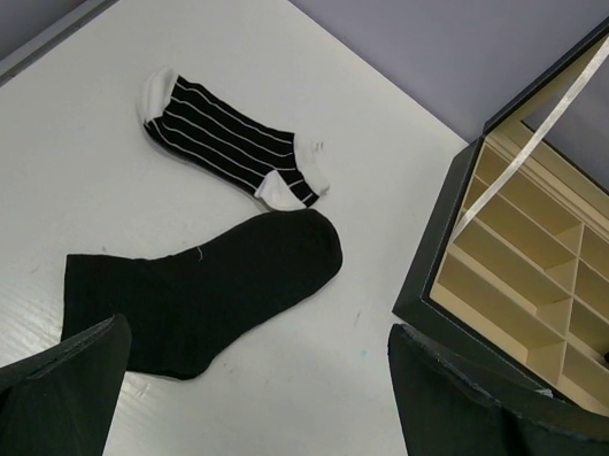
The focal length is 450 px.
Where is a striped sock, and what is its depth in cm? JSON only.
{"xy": [267, 161], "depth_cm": 43.7}
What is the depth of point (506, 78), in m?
0.51
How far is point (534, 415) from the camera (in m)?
0.07
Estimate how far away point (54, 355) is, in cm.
10.7
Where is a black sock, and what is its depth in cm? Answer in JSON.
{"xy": [187, 303], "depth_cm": 36.1}
